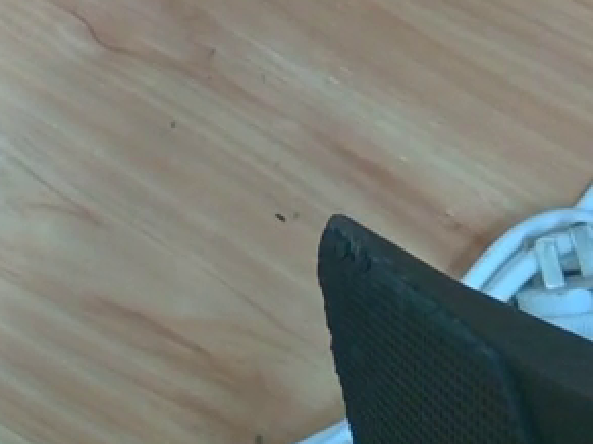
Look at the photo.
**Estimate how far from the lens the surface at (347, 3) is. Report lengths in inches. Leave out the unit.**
13.6

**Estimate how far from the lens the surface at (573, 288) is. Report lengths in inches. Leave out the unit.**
12.1

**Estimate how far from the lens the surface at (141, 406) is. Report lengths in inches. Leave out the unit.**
12.9

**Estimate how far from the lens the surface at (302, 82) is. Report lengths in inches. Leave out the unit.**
13.4

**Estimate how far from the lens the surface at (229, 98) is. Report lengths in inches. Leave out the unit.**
13.3

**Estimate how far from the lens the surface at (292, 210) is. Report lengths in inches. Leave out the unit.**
13.3

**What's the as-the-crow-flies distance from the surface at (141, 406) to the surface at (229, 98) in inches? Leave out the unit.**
4.7

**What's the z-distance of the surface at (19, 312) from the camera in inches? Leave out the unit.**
12.7

